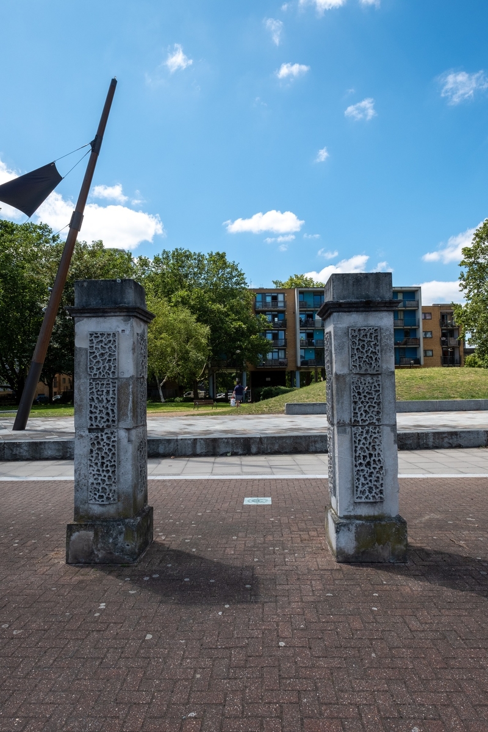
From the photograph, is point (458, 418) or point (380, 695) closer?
point (380, 695)

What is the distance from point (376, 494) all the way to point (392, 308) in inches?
70.7

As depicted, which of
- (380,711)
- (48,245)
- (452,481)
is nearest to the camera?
(380,711)

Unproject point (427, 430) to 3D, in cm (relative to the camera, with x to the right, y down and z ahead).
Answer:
(491, 172, 1248)

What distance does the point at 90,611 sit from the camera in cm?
354

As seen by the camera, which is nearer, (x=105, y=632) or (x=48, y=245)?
(x=105, y=632)

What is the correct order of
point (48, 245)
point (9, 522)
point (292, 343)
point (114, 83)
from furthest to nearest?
point (292, 343), point (48, 245), point (114, 83), point (9, 522)

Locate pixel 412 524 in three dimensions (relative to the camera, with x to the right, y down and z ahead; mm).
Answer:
(2018, 1894, 5574)

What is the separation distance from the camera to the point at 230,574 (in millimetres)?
4152

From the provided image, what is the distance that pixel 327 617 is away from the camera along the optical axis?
3.40 meters

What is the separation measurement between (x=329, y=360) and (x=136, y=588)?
2.81 meters

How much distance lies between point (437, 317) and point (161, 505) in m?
68.9

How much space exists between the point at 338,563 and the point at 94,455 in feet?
8.48

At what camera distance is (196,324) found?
3806cm

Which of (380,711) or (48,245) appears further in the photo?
(48,245)

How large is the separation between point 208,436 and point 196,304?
3499cm

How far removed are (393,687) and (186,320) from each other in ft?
116

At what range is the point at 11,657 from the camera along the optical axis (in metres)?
2.96

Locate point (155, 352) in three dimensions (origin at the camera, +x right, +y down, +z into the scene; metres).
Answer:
(-6.64, -0.99, 35.09)

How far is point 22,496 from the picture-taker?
24.1 feet

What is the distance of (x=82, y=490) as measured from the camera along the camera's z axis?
4.61m

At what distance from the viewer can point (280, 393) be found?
3909cm

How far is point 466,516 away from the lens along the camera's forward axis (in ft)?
19.2
